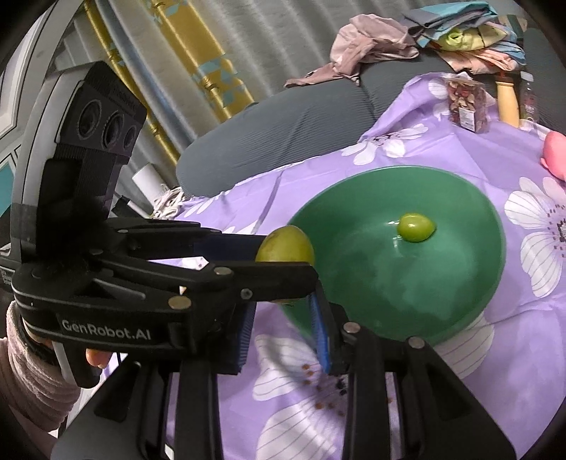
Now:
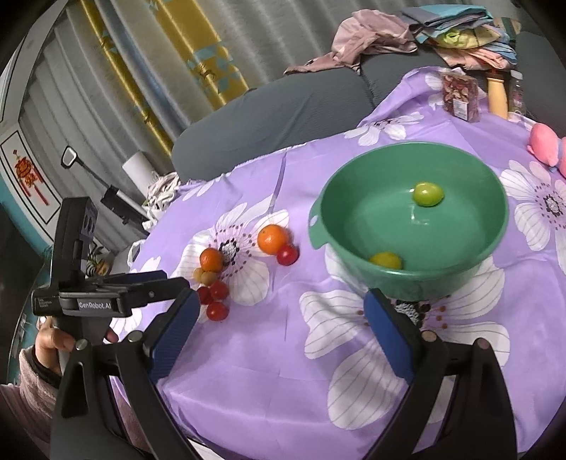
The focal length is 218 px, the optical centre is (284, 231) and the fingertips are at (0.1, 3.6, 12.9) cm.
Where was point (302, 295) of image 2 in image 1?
[257, 337]
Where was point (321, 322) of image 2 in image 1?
[268, 368]
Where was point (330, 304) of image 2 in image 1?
[279, 352]
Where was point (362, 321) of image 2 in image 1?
[302, 378]
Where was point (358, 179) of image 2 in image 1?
[338, 208]
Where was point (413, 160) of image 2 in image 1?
[400, 187]
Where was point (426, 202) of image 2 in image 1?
[413, 237]
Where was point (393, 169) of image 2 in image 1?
[378, 196]
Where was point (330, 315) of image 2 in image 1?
[274, 365]
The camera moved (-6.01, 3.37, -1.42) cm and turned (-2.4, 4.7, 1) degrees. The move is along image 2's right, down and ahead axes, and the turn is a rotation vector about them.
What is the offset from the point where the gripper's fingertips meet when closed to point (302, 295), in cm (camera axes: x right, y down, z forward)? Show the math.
Same point in image 1: (257, 337)
Lens distortion: small
Corrected for the turn = (257, 337) rotated by (2.4, -4.7, -1) degrees = (241, 328)
Disparity in x = 241 - 302 = -61 px
Pixels from centre = 241 - 284 = -43 px
Depth = (focal length * move right - pixels from centre * move ahead) / disparity = (218 * (-6.01) - (-43) * (-1.42)) / (-61) = (-1310.18 - 61.06) / (-61) = -1371.24 / (-61) = 22.5 cm
Right of the camera ~ 2.0 cm
Down from the camera ~ 6.9 cm
Offset = (right, down, depth) - fingertips = (2.0, 6.9, 22.5) - (0.1, 3.6, 12.9) = (1.9, 3.3, 9.6) cm
Between the fingers? no
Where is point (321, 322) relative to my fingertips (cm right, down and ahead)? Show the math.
Same point in image 1: (268, 368)
Lens distortion: too large to triangulate
Depth ~ 18.9 cm
Right of the camera ~ 3.5 cm
Down from the camera ~ 8.5 cm
Offset = (right, down, depth) - fingertips = (3.5, 8.5, 18.9) - (0.1, 3.6, 12.9) = (3.4, 4.9, 6.0) cm
Between the fingers? no
